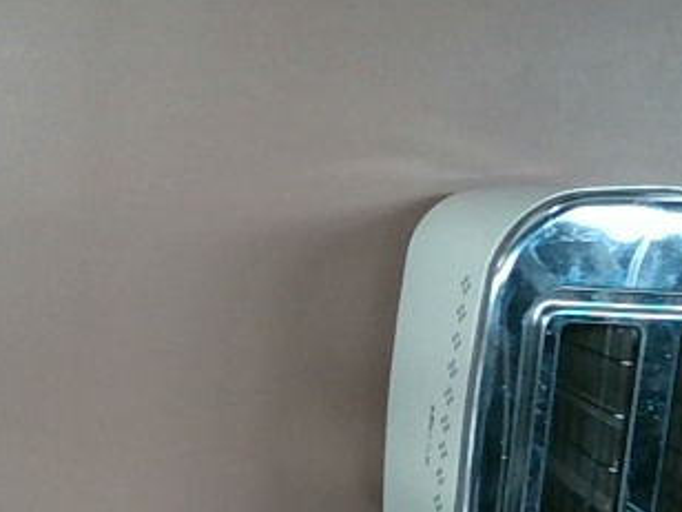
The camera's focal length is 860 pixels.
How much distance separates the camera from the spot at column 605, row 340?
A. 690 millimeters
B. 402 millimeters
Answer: B
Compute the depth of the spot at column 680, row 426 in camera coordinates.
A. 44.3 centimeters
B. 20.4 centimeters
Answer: A
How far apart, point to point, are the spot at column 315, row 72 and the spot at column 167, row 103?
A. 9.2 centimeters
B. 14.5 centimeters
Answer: A
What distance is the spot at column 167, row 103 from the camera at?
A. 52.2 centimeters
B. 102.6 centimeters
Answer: A
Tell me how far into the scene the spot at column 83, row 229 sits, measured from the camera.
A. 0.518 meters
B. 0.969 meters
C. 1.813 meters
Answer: A
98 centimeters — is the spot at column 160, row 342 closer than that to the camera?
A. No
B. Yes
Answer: B
